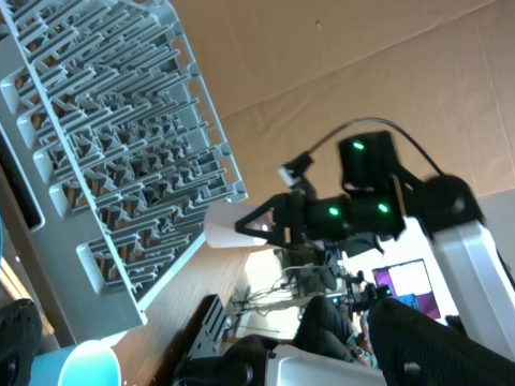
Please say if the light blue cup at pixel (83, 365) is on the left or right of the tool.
Easy: left.
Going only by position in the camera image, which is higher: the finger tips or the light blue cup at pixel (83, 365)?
The finger tips are higher in the camera image.
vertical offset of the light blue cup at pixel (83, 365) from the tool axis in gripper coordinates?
You'd move 22.6 centimetres down.
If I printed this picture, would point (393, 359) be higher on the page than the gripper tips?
No.
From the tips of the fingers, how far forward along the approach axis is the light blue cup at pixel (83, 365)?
That'd be 15.7 centimetres.
